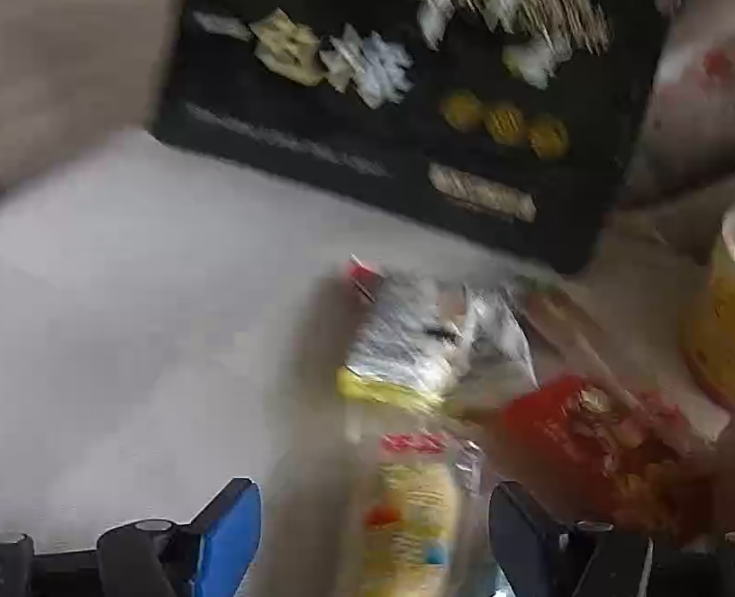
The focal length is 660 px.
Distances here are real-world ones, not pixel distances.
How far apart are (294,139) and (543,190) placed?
120 millimetres

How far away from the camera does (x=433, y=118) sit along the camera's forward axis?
0.30 m

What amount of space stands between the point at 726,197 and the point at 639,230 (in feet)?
0.17

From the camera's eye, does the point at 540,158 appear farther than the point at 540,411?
Yes

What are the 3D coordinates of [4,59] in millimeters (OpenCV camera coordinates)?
(-369, -248, 585)

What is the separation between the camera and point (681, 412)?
0.24 meters

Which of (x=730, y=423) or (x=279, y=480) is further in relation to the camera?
(x=730, y=423)

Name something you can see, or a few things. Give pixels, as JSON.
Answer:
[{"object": "yellow pack", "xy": [401, 565]}]

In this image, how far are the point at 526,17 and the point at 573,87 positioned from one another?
1.50 inches

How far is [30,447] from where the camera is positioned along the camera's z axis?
7.55 inches

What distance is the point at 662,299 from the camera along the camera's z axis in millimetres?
305

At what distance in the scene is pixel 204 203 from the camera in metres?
0.31

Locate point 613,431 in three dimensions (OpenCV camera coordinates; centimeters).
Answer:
(8.3, 4.4, 21.2)

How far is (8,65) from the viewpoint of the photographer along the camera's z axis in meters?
0.58

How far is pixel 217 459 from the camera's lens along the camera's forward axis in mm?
202

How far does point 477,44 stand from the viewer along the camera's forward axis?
0.28 m

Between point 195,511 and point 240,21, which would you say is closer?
point 195,511

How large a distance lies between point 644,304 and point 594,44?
4.85 inches
